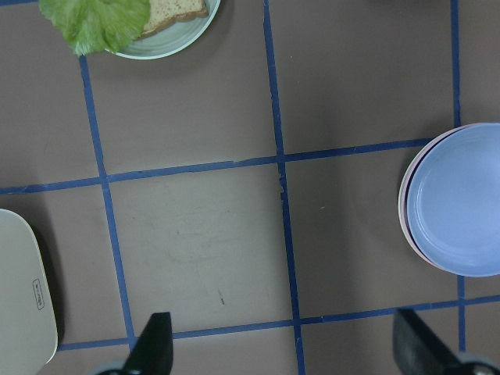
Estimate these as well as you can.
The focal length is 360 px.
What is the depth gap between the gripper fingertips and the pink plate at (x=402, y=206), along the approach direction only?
12.7 inches
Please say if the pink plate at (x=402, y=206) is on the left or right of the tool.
right
